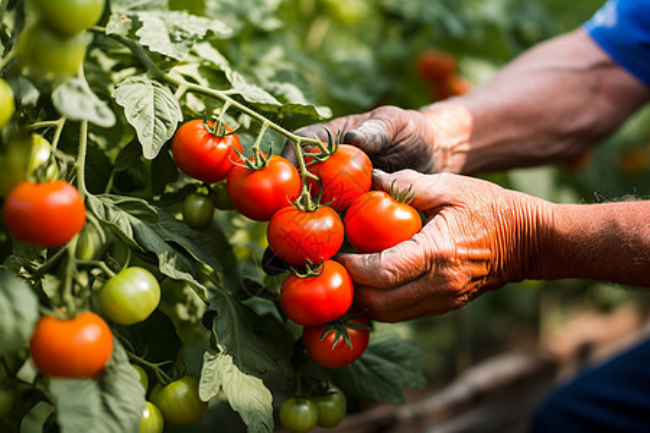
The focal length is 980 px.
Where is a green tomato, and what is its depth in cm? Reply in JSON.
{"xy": [49, 52], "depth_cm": 61.7}
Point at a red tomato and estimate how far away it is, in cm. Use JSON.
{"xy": [71, 345], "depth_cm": 63.6}
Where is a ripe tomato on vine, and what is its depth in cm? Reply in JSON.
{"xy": [205, 149], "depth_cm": 74.4}
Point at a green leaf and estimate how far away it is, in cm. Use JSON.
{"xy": [159, 237], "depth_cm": 74.0}
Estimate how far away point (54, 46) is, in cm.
61.8
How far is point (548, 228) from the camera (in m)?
0.842
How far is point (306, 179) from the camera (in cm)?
77.7
